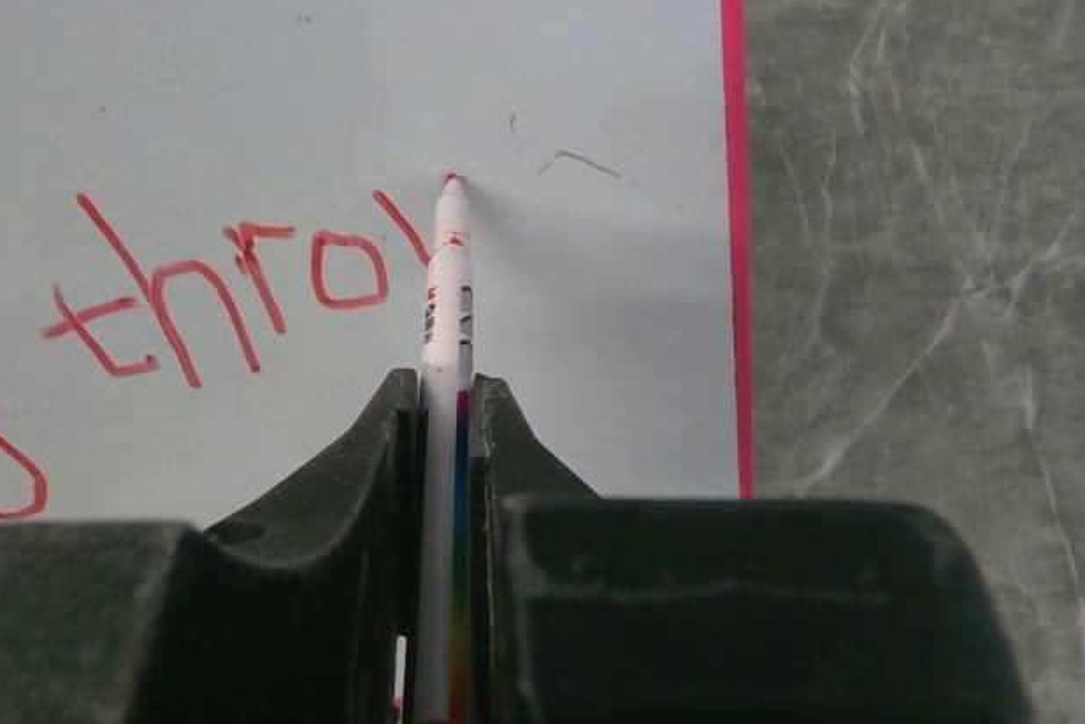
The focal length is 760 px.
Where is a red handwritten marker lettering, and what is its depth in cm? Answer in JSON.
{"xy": [329, 239], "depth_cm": 18.9}
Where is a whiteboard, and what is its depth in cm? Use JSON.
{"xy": [204, 74], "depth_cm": 16.1}
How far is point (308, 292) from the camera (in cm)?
19.6
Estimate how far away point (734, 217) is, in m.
0.217
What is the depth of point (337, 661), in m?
0.067
